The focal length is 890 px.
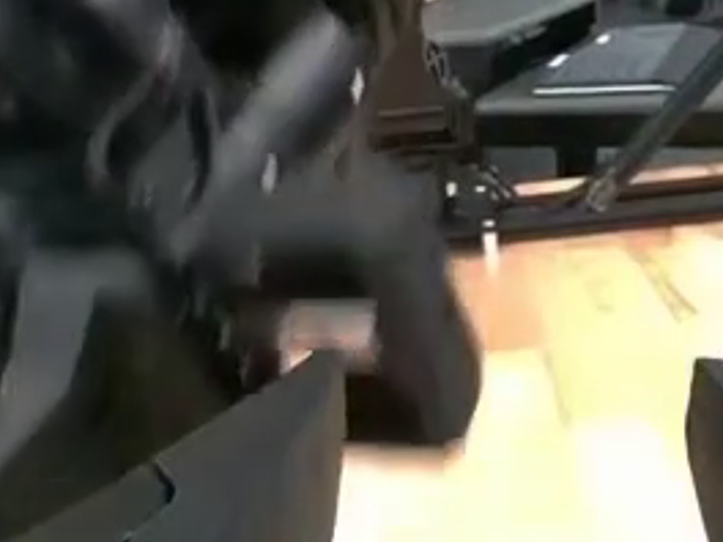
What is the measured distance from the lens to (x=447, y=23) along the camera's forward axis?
45.28 inches

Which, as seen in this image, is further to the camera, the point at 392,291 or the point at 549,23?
the point at 549,23

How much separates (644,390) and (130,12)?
41.2 cm

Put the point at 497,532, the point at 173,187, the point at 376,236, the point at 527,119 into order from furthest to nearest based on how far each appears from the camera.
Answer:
the point at 527,119, the point at 497,532, the point at 173,187, the point at 376,236

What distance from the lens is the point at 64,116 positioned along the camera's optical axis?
19.0 centimetres

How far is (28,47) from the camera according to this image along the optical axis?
181mm

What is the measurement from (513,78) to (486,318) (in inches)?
21.28

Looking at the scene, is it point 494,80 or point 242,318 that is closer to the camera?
point 242,318

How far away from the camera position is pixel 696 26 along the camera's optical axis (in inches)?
48.95

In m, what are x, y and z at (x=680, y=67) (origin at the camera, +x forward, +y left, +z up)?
(1.005, -0.375, 0.239)

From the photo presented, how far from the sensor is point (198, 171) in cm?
19.2

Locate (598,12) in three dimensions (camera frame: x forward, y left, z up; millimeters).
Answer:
(1340, -369, 403)

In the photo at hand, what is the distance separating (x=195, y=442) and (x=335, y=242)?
0.08m

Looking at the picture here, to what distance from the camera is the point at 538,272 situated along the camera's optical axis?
701mm

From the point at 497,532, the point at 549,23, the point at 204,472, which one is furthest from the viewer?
the point at 549,23

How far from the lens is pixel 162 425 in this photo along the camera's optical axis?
177mm

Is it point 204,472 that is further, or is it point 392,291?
point 392,291

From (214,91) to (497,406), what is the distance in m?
0.36

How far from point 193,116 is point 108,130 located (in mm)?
18

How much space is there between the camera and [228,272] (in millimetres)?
174

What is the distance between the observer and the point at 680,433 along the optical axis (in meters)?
0.46

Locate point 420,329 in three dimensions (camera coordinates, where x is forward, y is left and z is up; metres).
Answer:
(0.167, -0.011, -0.011)

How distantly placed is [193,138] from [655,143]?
624mm
